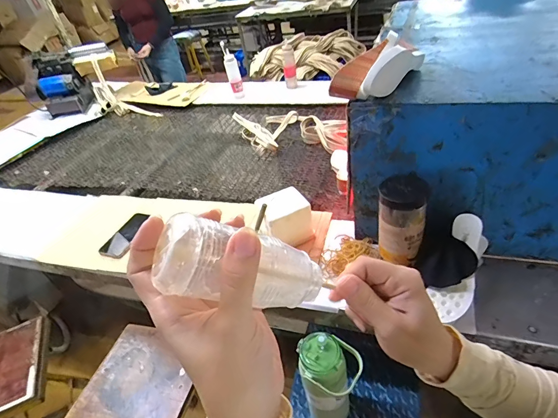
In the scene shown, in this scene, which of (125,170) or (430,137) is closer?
(430,137)

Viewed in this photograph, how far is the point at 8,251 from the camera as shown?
1072 millimetres

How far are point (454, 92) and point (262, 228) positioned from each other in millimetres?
484

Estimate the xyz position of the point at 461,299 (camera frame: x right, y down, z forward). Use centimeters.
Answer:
(34.0, 17.0, 62.5)

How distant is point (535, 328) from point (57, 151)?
1841 mm

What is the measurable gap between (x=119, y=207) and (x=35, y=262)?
0.269 m

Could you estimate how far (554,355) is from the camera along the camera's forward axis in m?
0.589

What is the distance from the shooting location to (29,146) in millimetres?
1640

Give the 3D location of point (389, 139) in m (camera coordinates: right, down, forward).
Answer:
(0.212, -0.133, 0.653)

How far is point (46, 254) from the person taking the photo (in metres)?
1.016

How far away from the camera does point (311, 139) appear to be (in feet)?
4.244

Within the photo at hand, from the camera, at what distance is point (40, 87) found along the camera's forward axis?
1756mm

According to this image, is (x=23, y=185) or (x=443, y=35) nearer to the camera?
(x=443, y=35)

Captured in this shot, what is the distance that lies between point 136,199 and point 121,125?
2.735ft

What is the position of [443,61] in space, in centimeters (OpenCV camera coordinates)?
(35.6, -31.8, 73.1)

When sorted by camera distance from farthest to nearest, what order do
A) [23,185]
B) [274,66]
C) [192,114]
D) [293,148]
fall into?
[274,66]
[192,114]
[23,185]
[293,148]

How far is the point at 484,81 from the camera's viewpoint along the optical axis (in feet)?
1.994

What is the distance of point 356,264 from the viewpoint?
11.08 inches

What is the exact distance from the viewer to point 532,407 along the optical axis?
11.02 inches

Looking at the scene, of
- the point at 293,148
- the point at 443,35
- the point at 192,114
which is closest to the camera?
the point at 443,35

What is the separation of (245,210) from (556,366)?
0.733 m

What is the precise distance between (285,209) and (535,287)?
0.546m
